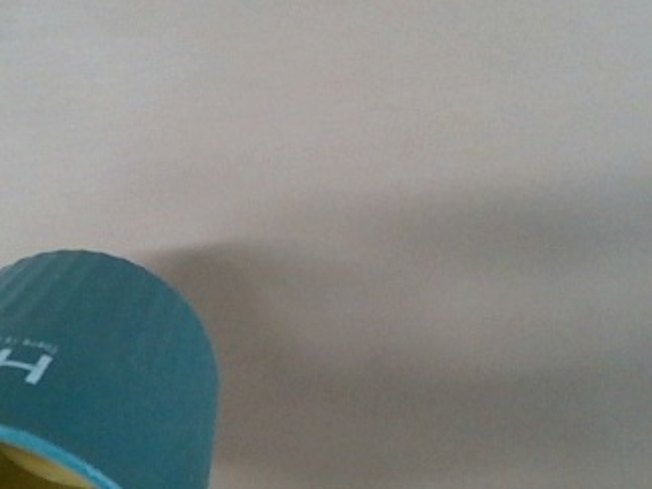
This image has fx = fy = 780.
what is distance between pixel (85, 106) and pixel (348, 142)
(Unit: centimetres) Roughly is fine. roughly 9 centimetres
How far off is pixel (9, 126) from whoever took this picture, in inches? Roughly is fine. Close to 11 inches.
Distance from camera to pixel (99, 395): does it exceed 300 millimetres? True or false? False.
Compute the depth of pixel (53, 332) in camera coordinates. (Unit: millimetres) The depth is 142 millimetres.
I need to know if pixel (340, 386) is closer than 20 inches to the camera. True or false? True.
